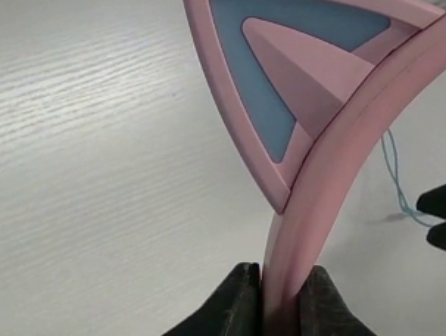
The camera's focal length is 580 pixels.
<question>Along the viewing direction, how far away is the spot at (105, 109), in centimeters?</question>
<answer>44.0cm</answer>
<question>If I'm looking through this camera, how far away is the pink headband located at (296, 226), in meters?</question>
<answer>0.120m</answer>
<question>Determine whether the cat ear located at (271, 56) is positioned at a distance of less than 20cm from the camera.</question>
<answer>Yes</answer>
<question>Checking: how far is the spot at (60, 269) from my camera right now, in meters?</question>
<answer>0.407m</answer>
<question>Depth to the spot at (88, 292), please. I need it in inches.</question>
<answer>16.3in</answer>
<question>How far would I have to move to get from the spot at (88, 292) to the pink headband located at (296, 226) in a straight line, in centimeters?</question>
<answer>32.1cm</answer>
